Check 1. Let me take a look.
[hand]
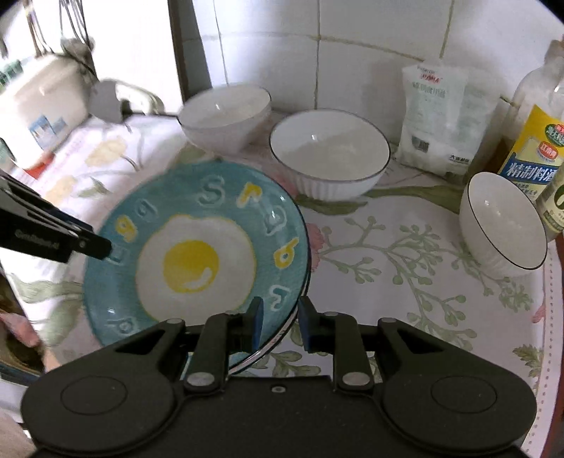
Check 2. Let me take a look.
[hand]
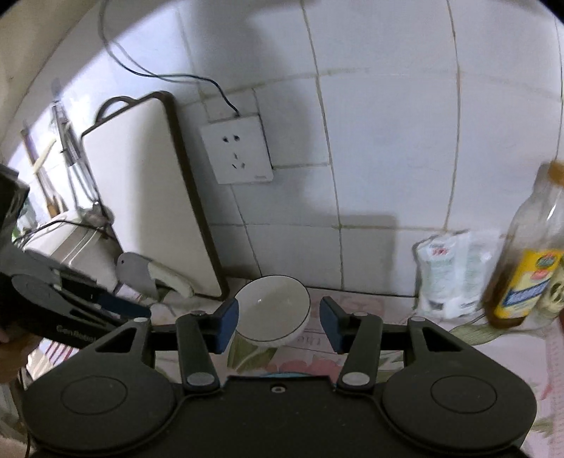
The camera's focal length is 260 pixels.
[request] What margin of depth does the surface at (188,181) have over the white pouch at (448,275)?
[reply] 6.0cm.
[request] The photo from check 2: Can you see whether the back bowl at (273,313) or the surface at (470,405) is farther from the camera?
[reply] The back bowl at (273,313).
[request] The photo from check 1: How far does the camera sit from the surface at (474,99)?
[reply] 18.7cm.
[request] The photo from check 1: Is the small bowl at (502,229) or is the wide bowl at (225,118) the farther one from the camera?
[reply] The wide bowl.
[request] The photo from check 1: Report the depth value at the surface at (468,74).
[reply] 17.2cm.
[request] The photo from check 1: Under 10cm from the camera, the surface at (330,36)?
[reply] Nope.
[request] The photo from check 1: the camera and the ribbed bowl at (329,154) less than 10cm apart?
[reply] Nope.
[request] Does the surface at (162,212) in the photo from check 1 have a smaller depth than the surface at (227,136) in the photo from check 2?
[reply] Yep.
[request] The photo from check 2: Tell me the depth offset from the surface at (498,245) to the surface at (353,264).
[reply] 11.8cm.
